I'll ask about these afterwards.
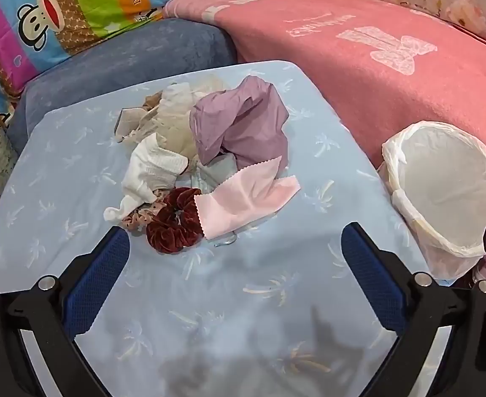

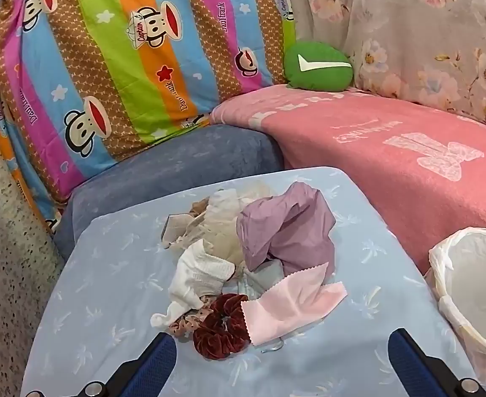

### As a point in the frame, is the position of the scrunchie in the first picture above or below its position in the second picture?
above

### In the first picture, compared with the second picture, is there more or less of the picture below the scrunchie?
more

